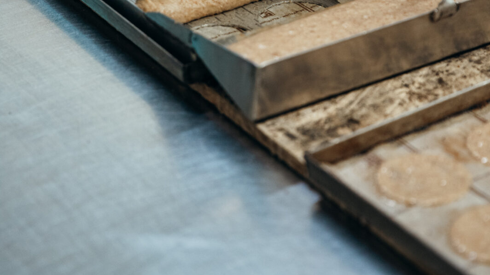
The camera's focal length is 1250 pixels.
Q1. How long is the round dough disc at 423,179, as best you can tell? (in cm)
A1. 6.9

